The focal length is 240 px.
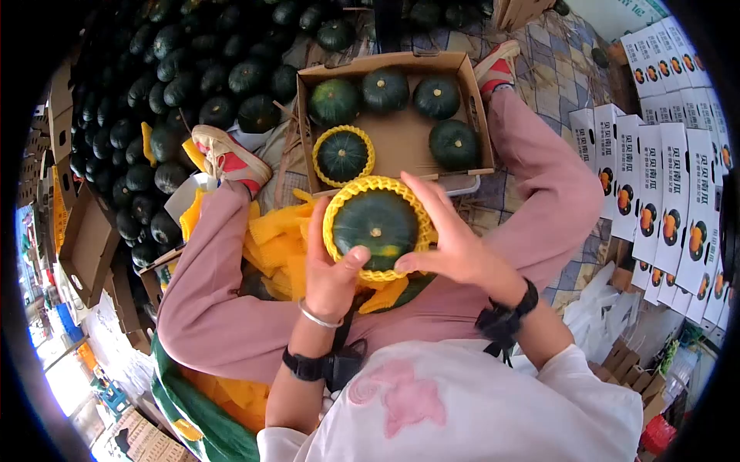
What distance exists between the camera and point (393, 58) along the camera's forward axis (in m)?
0.370

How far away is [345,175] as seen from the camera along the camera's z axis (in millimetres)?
421

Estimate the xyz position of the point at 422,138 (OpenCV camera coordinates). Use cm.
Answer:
(9.0, -18.1, 46.1)

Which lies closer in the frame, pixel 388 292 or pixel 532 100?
pixel 388 292

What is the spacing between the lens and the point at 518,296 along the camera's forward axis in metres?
0.243

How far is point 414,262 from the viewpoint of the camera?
261 millimetres

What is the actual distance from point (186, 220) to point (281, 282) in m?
0.281

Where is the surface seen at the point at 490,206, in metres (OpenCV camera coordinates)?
(0.293, -0.054, 0.578)

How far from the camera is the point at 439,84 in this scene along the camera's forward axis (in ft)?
1.283

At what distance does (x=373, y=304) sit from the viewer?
38.0cm

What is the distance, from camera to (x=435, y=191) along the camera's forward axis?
0.882 ft

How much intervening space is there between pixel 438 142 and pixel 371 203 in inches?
8.99

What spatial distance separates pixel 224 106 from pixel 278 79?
151mm

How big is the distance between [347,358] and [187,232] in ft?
1.501

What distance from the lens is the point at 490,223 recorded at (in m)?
0.584

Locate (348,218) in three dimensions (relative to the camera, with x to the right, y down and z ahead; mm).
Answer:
(-35, -9, 267)

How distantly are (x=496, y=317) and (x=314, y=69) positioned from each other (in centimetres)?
50.5

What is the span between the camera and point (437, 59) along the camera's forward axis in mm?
374

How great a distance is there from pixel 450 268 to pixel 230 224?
41.4cm
